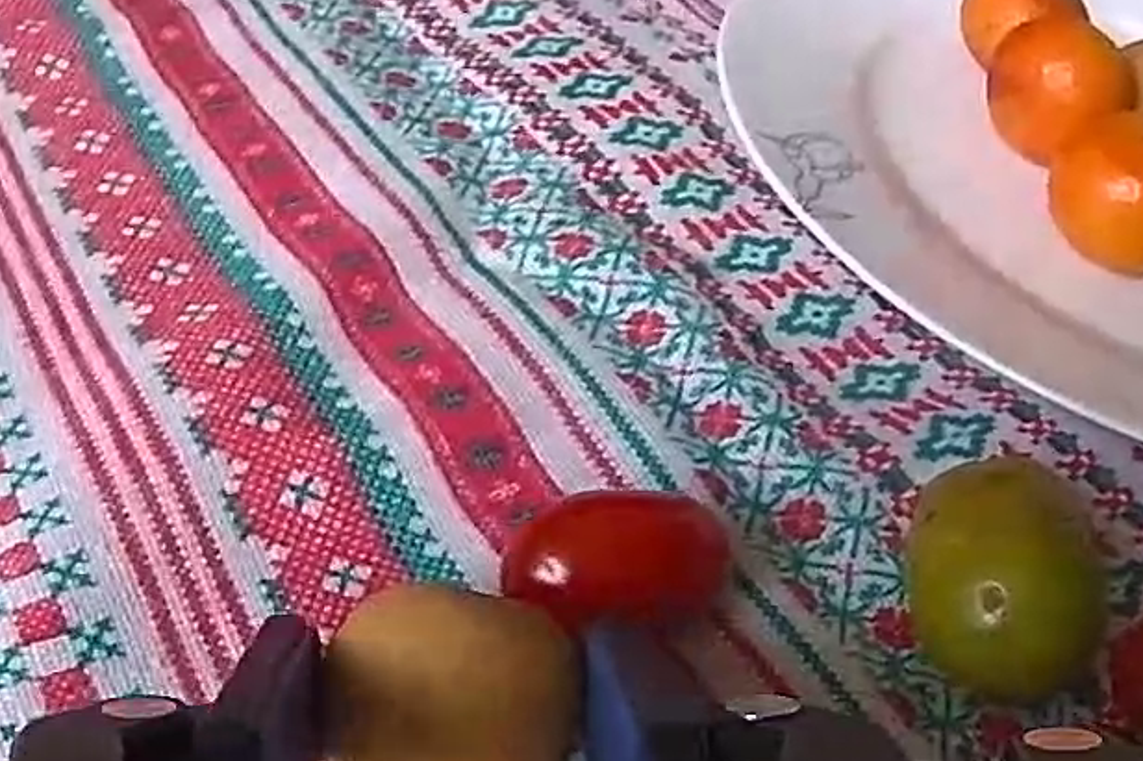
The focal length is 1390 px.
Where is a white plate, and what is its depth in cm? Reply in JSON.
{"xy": [851, 134], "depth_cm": 26.2}
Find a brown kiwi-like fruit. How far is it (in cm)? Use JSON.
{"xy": [449, 697], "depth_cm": 14.7}
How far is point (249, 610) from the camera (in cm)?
18.1
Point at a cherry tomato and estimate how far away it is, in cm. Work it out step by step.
Position in the image: (619, 556)
Edges: (501, 569), (734, 550)
Apparent size = √((734 − 501)² + (569 − 550)²) = 234 px
Real size ≈ 3.0 cm
Distance from the camera = focal length × real size ÷ apparent size = 1390 × 3.0 ÷ 234 = 17.8 cm
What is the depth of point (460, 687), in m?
0.147
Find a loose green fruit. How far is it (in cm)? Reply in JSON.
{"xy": [1006, 571], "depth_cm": 16.4}
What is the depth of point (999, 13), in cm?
28.0
